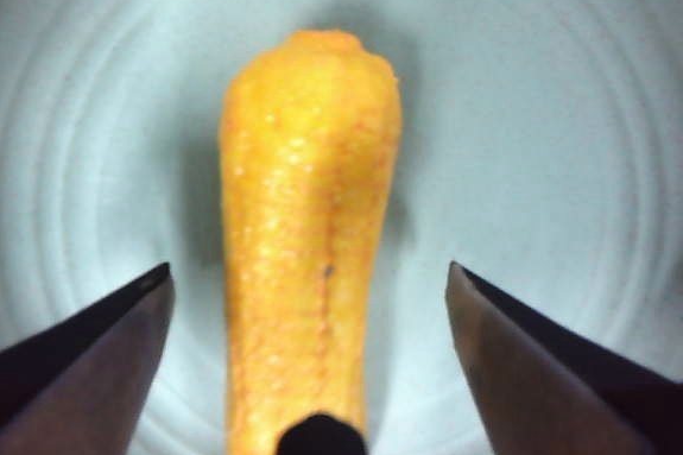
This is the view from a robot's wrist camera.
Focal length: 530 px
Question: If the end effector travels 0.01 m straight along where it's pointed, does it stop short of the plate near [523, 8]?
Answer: Yes.

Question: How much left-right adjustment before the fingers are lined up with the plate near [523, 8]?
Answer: Something like 0.055 m to the right.

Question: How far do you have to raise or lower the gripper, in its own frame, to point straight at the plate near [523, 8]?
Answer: The gripper should go 0.062 m up.

